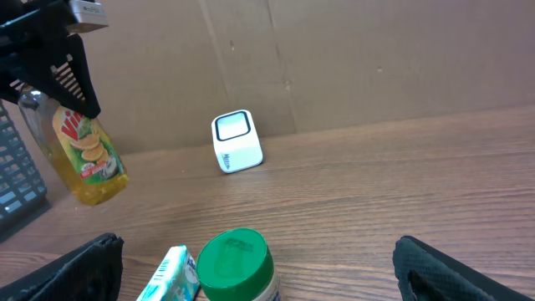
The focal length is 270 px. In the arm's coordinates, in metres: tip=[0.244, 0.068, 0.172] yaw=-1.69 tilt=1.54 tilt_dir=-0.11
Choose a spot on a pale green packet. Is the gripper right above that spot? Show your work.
Pale green packet: at (173, 283)
Going straight down, the gripper lands: below the picture
Error right in the picture ≈ -0.134 m
Error up in the picture ≈ 0.116 m
Picture right, in the arm's axes = (cos(yaw), sin(yaw)) = (cos(-1.69), sin(-1.69)) = (-0.119, -0.993)
Picture up, in the arm's axes = (-sin(yaw), cos(yaw)) = (0.993, -0.119)
Move = error right · picture right + error up · picture up = -0.134 · (-0.119, -0.993) + 0.116 · (0.993, -0.119) = (0.131, 0.119) m
Target = tip + move = (0.244, 0.068) + (0.131, 0.119) = (0.375, 0.187) m
Length of the move = √(0.131² + 0.119²) = 0.177 m
Lined up (within 0.02 m)? 0.177 ≥ 0.02, so no
